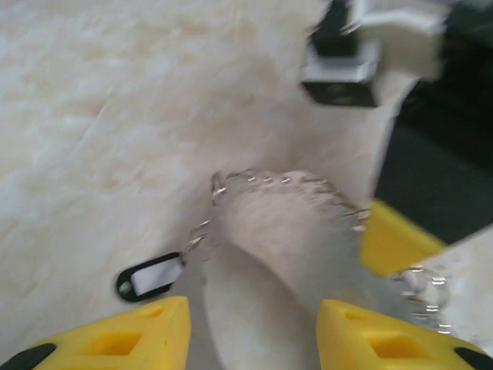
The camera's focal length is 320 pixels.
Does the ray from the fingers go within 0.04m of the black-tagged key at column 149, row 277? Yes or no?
no

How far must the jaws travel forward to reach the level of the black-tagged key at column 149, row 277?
around 9.2cm

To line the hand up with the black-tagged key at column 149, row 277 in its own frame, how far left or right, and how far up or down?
6.7cm left, 6.5cm down

